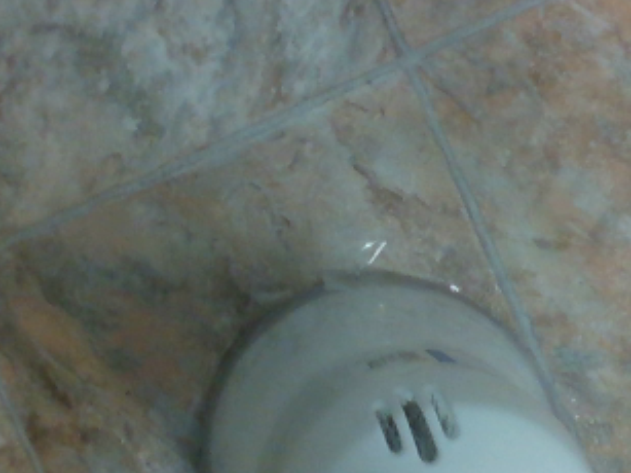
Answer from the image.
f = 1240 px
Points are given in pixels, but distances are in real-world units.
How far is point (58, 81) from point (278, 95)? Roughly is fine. Around 8cm.
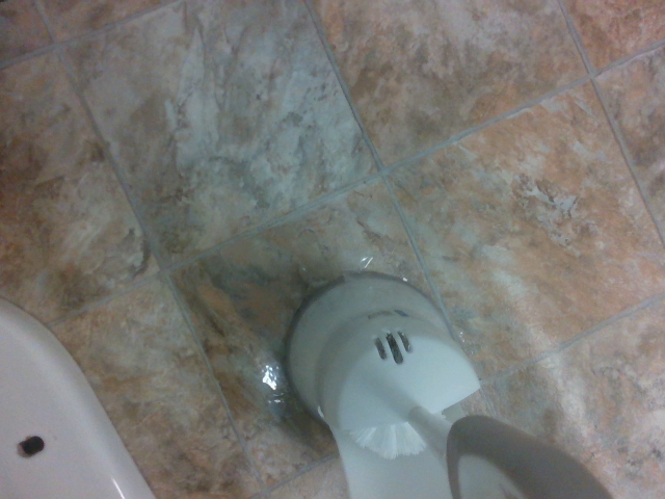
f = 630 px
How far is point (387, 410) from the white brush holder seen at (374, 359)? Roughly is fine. Around 3cm.
